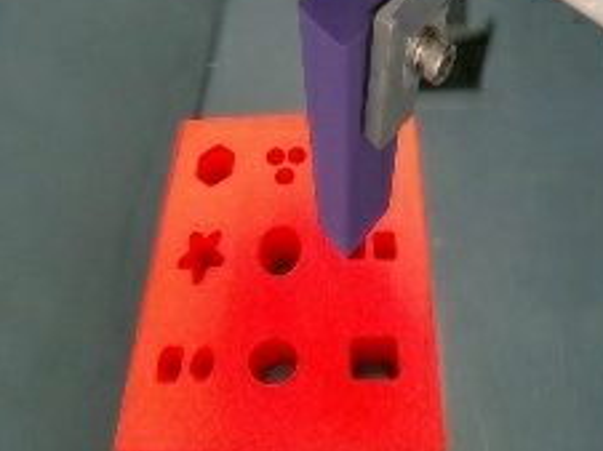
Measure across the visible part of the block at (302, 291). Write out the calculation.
True span ~ 22.7 cm
Edge pixels: (146, 290), (429, 292)
Apparent span = sqrt((429 - 146)**2 + (292 - 290)**2) = 283 px
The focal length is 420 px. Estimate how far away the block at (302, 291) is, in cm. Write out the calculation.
Depth = focal length * true span / apparent span = 420 * 22.7 / 283 = 33.7 cm
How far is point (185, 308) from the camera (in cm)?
33.0
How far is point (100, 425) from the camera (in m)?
0.32
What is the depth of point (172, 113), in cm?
45.5
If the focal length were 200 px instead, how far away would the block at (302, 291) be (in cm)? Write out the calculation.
Depth = focal length * true span / apparent span = 200 * 22.7 / 283 = 16.0 cm
